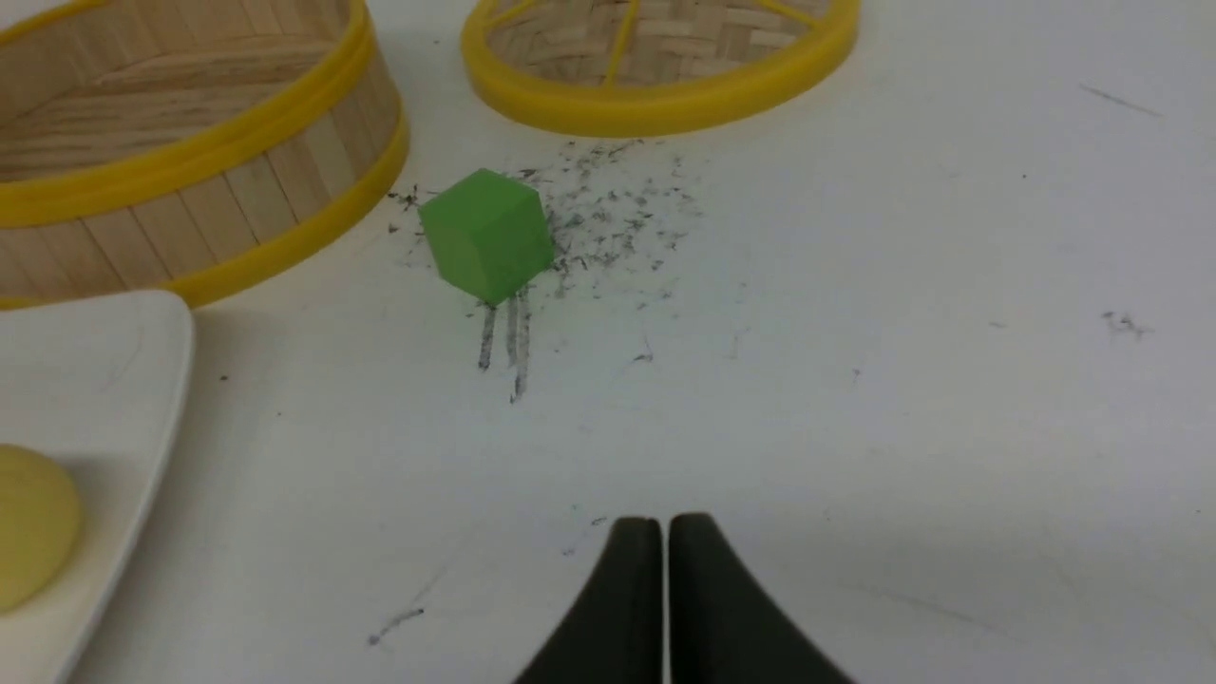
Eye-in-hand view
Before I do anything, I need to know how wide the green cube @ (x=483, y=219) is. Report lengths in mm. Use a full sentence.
The span of the green cube @ (x=483, y=219) from edge to edge is 49 mm.
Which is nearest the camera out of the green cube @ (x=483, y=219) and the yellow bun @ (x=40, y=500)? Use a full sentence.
Of the green cube @ (x=483, y=219) and the yellow bun @ (x=40, y=500), the lower depth value goes to the yellow bun.
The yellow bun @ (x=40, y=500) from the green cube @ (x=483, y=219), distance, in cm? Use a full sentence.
The green cube @ (x=483, y=219) lies at a distance from the yellow bun @ (x=40, y=500) of about 16.2 cm.
